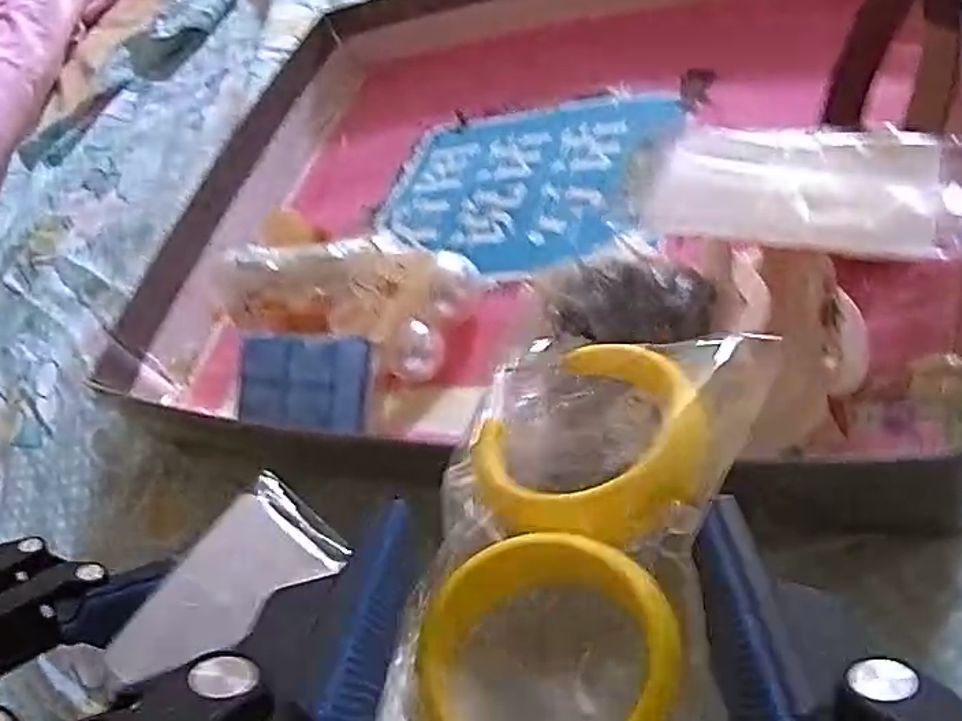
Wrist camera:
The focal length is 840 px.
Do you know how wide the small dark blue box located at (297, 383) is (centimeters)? 2.7
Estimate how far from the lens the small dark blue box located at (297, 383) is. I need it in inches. 9.6
